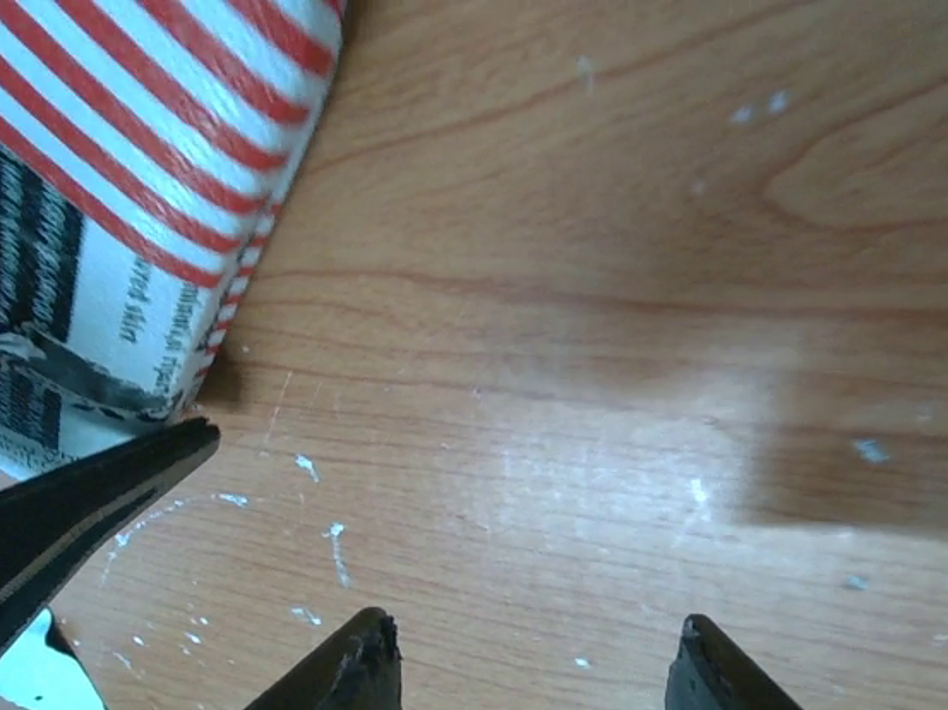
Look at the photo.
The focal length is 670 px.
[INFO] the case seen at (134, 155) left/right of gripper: Left.
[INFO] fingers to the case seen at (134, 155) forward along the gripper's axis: 0.030 metres.
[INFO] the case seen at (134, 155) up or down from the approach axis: Up.
